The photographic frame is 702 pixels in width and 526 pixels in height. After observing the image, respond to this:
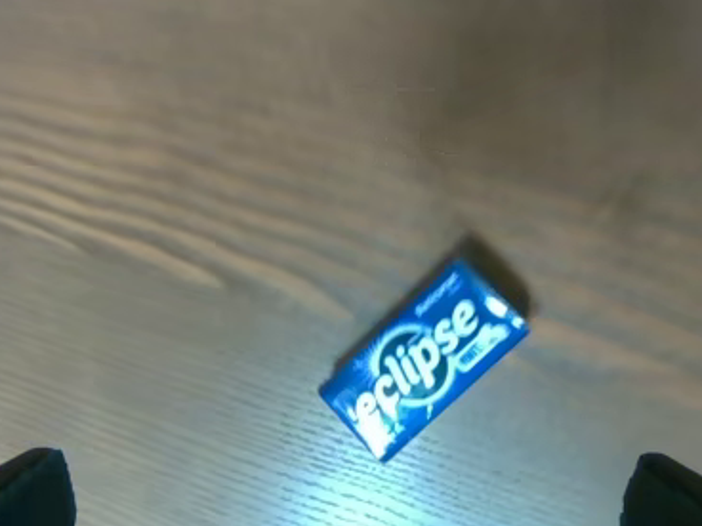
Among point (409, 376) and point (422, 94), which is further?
point (422, 94)

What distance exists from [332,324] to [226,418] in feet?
0.214

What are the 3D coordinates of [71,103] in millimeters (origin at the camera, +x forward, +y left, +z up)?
(294, 134, 76)

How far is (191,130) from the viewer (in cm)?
28.1

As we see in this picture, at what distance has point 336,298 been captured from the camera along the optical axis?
266 millimetres

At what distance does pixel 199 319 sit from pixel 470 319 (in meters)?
0.123

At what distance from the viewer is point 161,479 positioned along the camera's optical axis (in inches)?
11.12

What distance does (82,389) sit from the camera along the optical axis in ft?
0.956

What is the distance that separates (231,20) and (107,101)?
0.071 meters

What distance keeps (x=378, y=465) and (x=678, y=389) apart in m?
0.122

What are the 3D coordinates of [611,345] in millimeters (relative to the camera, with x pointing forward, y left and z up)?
(243, -102, -32)

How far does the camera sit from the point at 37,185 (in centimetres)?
29.8

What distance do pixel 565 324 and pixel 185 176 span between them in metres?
0.176

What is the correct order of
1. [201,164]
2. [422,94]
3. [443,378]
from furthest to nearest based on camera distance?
[201,164] → [422,94] → [443,378]

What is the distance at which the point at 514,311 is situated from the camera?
231 millimetres

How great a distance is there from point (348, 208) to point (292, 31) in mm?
82

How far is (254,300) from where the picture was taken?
274mm

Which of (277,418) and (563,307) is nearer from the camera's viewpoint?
(563,307)

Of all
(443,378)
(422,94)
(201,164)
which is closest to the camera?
(443,378)

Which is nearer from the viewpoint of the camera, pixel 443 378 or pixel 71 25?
pixel 443 378

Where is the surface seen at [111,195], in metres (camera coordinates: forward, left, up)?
(0.289, 0.112, 0.032)

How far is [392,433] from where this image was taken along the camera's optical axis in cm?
23.8

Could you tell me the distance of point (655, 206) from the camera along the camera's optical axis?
240 mm
